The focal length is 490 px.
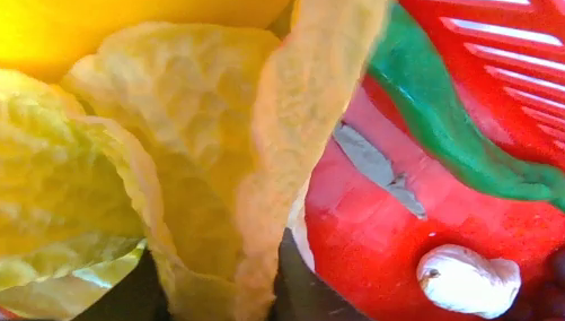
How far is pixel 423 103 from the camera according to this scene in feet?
0.548

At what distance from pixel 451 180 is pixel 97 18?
169mm

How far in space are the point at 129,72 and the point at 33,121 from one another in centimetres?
2.5

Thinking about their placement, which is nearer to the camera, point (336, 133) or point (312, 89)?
point (312, 89)

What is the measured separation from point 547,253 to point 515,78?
13.5 cm

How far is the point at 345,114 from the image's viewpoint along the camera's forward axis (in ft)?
0.600

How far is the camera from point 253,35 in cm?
9.8

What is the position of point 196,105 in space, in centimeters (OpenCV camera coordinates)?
(-1.7, -1.1, 9.4)

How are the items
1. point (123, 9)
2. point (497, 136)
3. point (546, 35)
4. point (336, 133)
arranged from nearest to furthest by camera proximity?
point (123, 9)
point (546, 35)
point (336, 133)
point (497, 136)

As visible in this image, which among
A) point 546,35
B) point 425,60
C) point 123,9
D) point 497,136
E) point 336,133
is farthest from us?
point 497,136

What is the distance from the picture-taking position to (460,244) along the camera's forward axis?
0.235 meters

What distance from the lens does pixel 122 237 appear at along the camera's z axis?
106 millimetres

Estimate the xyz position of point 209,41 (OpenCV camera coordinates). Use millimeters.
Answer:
(-15, -23, 95)

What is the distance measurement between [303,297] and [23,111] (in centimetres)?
6.8

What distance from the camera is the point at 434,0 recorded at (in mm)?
148

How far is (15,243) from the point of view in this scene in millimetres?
96

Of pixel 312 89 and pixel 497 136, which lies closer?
pixel 312 89

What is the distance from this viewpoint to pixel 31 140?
3.85 inches

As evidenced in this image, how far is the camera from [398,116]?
0.188 m

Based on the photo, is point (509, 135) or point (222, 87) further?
point (509, 135)

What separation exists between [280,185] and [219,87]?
0.023 m

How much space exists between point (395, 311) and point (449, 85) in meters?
0.118

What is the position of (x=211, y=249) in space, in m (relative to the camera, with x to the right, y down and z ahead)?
(-0.014, 0.017, 0.095)
